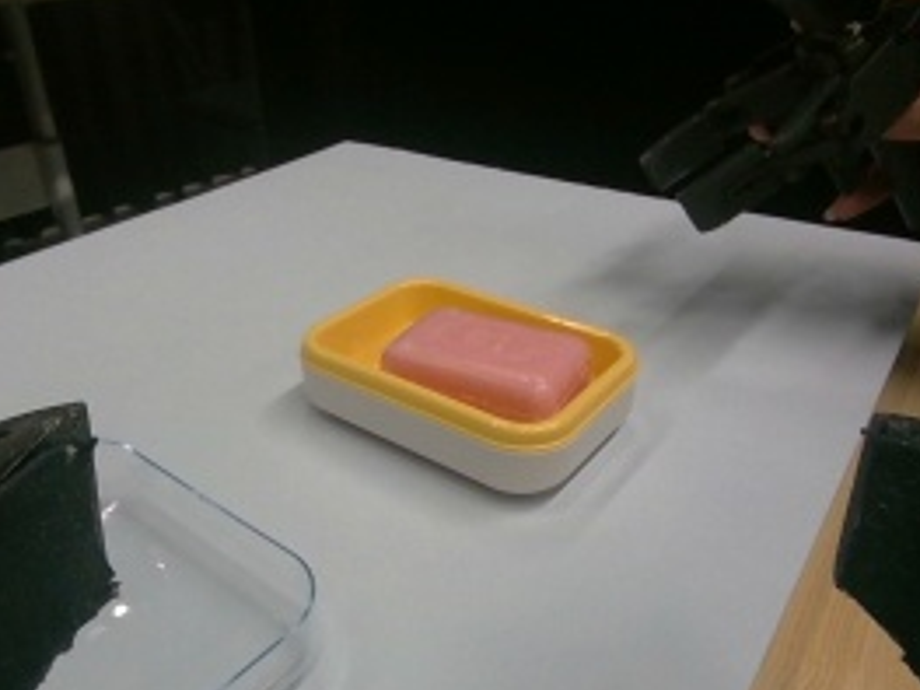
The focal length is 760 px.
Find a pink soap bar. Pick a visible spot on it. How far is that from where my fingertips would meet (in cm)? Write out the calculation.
Where the fingertips would meet: pixel (463, 461), depth ≈ 11.4 cm
Pink soap bar: pixel (494, 362), depth ≈ 30.1 cm
Ahead = object depth − fingertip depth = 30.1 − 11.4 = 18.7 cm
Right of the fingertips ≈ 2.8 cm
Down from the fingertips ≈ -2.7 cm
Total distance = √(ahead² + right² + down²) = √(18.7² + 2.8² + (-2.7)²) = 19.1 cm
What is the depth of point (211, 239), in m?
0.54
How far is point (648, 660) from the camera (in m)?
0.23
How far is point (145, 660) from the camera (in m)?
0.23
